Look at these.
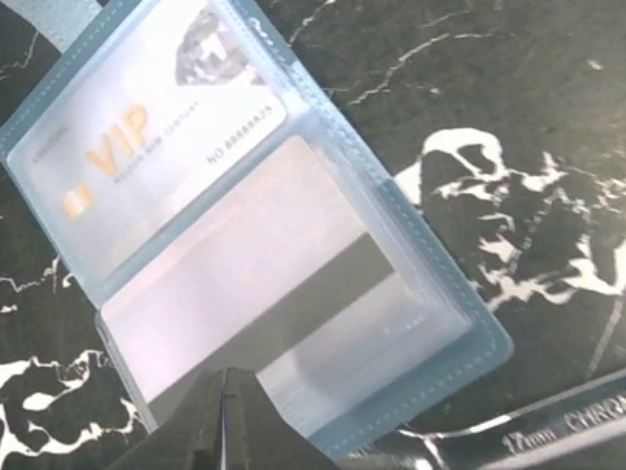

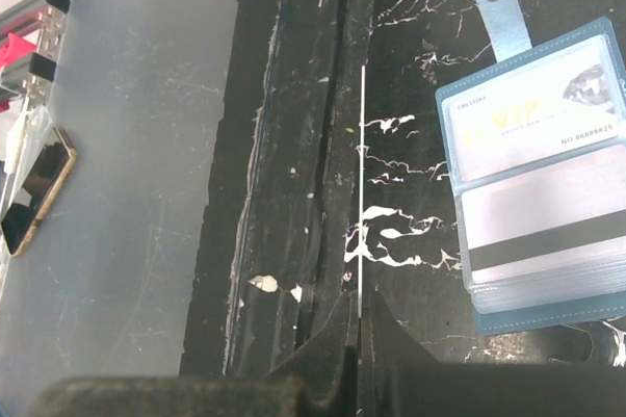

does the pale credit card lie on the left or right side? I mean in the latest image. right
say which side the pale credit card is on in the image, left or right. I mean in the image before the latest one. left
